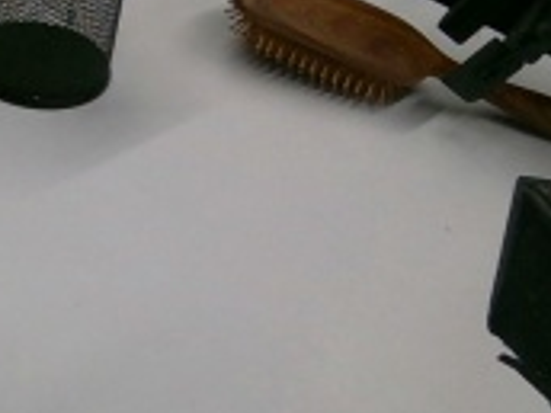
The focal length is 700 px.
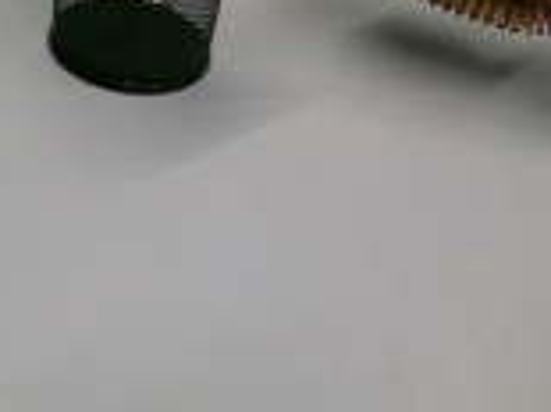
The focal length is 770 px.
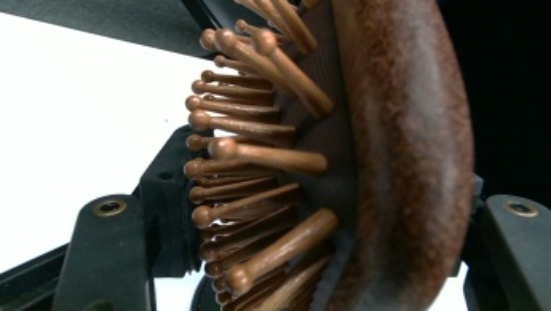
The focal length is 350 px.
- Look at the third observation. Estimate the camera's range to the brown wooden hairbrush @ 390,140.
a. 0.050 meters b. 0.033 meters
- a
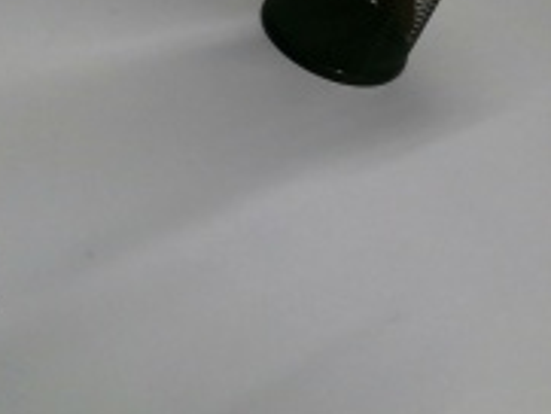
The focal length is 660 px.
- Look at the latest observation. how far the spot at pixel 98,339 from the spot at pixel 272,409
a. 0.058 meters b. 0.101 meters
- a
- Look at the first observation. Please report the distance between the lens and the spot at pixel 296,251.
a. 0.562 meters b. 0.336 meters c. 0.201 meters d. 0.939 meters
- b
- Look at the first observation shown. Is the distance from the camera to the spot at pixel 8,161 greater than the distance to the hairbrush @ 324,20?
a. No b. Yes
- a
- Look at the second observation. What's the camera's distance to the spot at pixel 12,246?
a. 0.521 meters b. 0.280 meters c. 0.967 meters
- b
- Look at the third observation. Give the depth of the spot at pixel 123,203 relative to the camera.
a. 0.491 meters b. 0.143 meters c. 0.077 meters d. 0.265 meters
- c
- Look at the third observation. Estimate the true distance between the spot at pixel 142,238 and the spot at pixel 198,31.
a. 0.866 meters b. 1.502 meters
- b
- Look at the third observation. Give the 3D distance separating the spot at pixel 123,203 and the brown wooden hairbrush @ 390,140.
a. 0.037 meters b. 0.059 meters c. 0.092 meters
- b
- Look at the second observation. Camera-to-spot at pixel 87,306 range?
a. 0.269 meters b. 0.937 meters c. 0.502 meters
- a
